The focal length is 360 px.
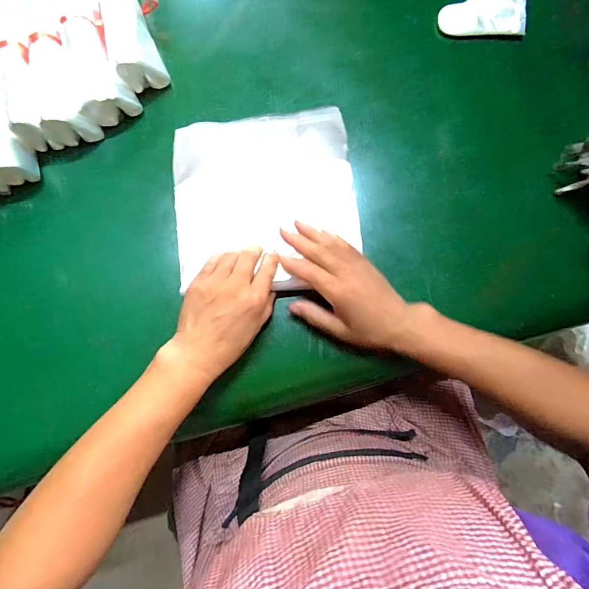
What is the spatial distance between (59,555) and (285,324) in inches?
9.73

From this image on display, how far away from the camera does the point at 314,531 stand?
0.864ft

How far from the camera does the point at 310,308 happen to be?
1.210ft

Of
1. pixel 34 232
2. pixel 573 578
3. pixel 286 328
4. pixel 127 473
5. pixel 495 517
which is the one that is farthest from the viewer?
pixel 34 232

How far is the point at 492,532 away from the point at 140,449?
245mm

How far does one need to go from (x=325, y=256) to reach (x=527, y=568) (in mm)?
248

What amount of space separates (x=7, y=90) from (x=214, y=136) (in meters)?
0.229

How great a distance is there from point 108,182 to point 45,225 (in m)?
0.108

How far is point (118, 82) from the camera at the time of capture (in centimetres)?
37.9

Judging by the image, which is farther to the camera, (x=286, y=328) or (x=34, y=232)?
(x=34, y=232)

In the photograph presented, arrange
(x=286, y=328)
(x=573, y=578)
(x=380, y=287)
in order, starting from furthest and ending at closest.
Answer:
(x=286, y=328) → (x=380, y=287) → (x=573, y=578)

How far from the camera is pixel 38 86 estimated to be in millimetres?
360

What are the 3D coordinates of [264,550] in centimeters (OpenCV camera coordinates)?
(-2.1, 16.9, 26.3)

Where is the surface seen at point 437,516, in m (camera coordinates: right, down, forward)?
(0.091, 0.141, 0.257)

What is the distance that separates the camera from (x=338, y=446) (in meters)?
0.431

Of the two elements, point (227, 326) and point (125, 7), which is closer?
point (227, 326)

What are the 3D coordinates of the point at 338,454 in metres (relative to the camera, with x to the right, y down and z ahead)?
(0.046, 0.169, 0.418)

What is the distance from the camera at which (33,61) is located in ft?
1.190

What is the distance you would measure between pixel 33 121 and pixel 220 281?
265 millimetres

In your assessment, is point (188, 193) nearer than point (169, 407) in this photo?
No

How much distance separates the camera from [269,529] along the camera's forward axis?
0.282 metres

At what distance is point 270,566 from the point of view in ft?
0.818

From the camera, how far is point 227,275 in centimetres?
34.6
